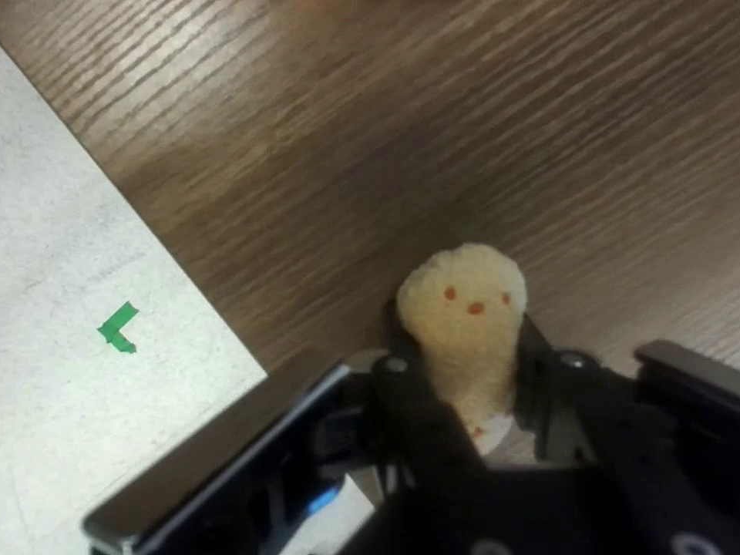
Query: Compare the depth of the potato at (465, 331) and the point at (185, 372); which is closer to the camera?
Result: potato at (465, 331)
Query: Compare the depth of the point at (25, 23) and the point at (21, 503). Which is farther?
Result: point at (21, 503)
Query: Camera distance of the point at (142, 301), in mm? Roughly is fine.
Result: 896
